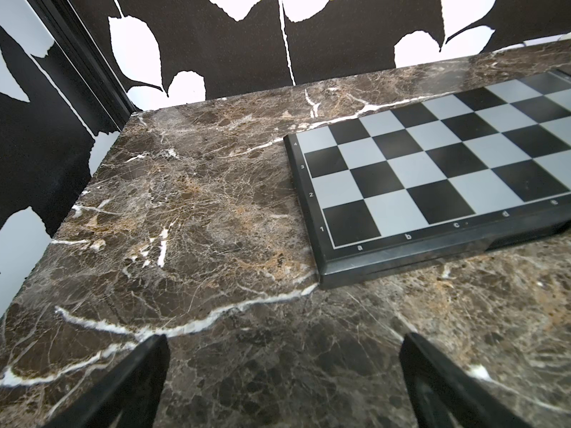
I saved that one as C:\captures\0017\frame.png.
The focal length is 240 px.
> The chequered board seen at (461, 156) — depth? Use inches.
7.5
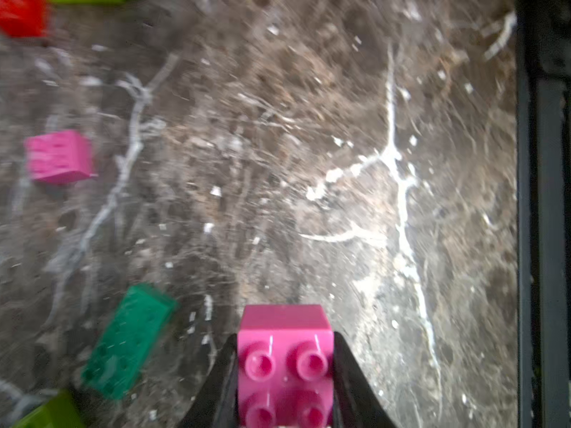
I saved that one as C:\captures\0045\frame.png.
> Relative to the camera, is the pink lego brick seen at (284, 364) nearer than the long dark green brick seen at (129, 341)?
yes
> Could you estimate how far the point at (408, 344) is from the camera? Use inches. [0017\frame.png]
3.7
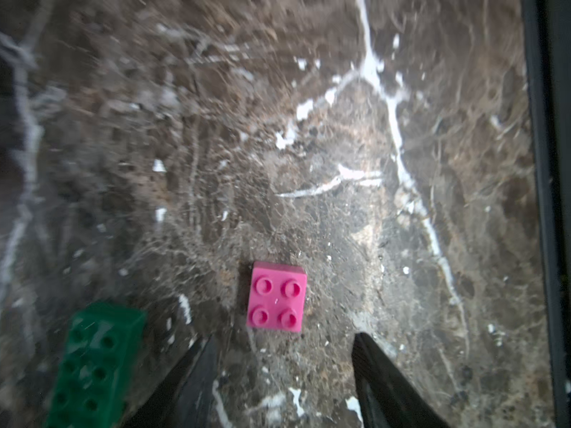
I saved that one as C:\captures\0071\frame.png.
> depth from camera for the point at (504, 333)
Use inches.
6.8
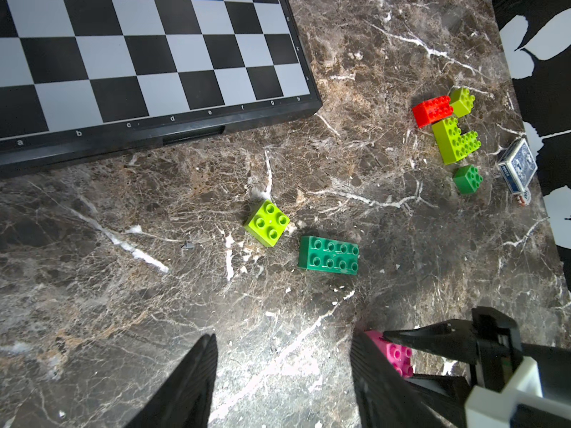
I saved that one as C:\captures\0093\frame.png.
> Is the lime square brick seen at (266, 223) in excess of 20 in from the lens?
no
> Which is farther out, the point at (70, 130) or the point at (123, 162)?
point at (123, 162)
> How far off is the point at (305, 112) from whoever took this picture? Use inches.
10.3
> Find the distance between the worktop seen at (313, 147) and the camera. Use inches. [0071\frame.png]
6.2
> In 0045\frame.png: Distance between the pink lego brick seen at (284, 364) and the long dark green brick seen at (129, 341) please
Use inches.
5.8
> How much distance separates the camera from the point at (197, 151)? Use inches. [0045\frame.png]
7.9
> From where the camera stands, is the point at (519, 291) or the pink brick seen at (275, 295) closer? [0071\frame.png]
pink brick seen at (275, 295)
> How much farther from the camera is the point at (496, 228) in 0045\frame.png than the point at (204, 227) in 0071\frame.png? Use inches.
2.2
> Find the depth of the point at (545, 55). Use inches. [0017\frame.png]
12.1
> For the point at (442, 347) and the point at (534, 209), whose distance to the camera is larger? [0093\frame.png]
point at (534, 209)
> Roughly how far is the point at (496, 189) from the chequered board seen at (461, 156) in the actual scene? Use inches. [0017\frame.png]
1.4
